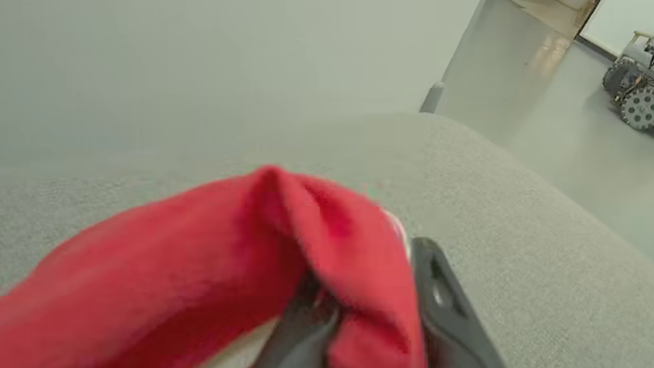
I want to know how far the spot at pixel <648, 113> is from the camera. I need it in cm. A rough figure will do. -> 249 centimetres
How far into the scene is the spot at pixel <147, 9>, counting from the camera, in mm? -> 547 millimetres
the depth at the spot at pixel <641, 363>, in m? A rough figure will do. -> 0.31 metres
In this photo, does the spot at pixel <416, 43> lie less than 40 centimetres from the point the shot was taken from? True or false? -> false
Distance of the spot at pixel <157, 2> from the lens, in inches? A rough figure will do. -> 22 inches
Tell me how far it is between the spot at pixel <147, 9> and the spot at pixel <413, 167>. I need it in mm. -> 358 millimetres
